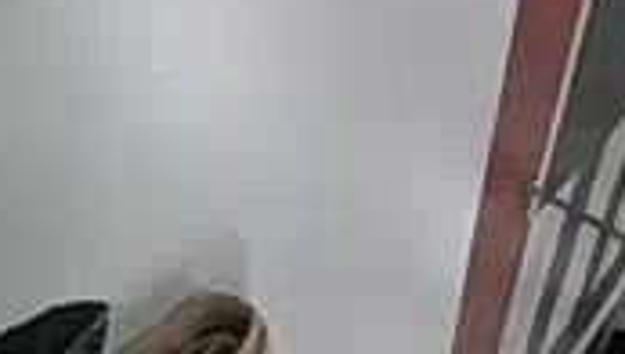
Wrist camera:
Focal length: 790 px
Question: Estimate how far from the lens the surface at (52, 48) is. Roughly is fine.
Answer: About 24 centimetres

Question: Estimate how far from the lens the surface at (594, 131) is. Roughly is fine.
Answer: About 412 centimetres

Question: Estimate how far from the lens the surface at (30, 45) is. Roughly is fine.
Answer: About 24 centimetres

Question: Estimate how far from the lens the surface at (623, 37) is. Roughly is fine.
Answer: About 380 centimetres

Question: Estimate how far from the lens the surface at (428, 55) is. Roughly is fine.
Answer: About 43 centimetres

